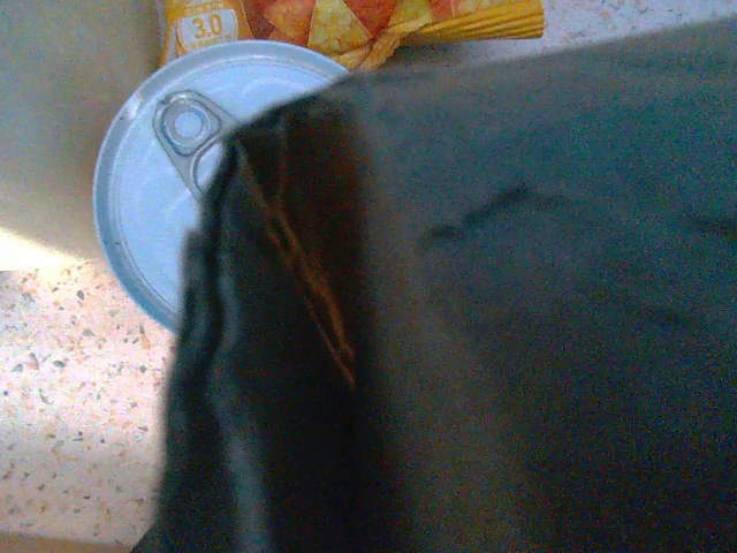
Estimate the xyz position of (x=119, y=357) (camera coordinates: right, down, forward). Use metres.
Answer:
(-0.091, 0.030, 0.162)

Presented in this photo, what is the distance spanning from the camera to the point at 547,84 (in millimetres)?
176

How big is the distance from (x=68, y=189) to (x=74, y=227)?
1.9cm

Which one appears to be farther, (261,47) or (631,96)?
(631,96)

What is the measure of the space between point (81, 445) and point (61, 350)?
0.035 metres

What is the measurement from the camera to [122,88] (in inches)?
5.24

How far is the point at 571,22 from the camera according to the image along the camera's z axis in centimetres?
17.7

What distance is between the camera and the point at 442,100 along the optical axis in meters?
0.173

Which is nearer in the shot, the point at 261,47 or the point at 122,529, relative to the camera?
the point at 261,47

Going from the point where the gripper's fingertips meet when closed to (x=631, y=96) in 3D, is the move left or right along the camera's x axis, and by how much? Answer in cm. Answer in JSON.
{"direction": "right", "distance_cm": 10.4}

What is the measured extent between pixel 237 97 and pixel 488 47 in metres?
0.115

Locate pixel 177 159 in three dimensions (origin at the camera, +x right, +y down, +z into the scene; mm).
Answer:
(-45, -27, 105)

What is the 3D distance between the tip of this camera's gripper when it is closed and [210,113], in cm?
8.3

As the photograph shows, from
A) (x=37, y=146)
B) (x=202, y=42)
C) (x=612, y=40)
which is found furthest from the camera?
(x=612, y=40)

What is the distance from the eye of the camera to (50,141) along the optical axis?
0.335 feet

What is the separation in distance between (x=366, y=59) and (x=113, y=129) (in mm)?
83

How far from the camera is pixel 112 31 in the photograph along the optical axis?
13.2cm

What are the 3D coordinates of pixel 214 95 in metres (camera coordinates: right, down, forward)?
(-0.037, -0.043, 0.106)

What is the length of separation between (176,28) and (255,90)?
65mm

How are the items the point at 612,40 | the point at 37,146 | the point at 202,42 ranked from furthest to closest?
1. the point at 612,40
2. the point at 202,42
3. the point at 37,146

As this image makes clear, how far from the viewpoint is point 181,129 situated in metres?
0.105

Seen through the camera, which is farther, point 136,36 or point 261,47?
point 136,36

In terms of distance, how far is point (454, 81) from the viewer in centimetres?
17.4

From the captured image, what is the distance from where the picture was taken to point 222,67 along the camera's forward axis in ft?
0.347

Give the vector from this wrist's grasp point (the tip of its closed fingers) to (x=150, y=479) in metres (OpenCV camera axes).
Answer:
(-0.080, 0.039, 0.066)

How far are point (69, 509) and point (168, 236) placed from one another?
122mm

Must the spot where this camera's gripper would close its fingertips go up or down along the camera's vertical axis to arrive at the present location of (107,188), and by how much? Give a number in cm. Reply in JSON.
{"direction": "up", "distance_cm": 5.5}
